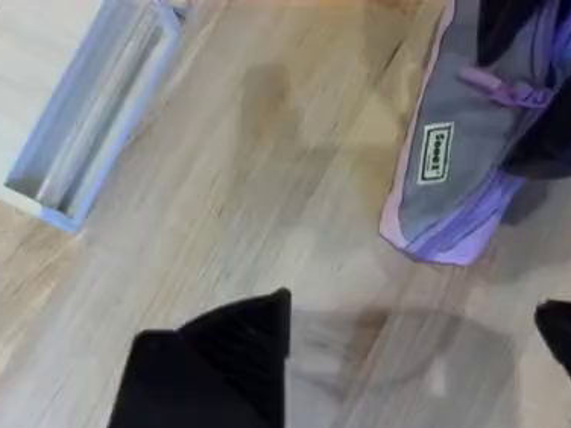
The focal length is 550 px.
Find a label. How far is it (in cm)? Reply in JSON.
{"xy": [438, 131], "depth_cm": 35.5}
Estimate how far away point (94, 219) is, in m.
0.424
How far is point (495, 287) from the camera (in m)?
0.390
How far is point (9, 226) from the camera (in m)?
0.430
